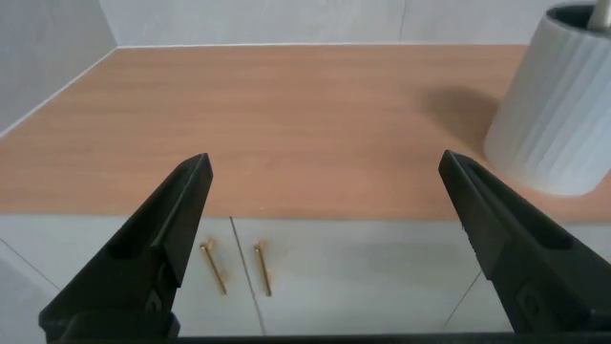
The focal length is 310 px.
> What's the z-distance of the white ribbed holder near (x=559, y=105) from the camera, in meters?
Roughly 0.358 meters.
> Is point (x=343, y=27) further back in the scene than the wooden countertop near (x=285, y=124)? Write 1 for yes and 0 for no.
1
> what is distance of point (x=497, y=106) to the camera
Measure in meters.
Roughly 0.596 meters.
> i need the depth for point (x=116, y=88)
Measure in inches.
Roughly 26.7 inches.
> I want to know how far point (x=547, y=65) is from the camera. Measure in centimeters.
Roughly 35.8 centimeters.
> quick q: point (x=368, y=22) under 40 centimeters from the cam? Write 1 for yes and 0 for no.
0
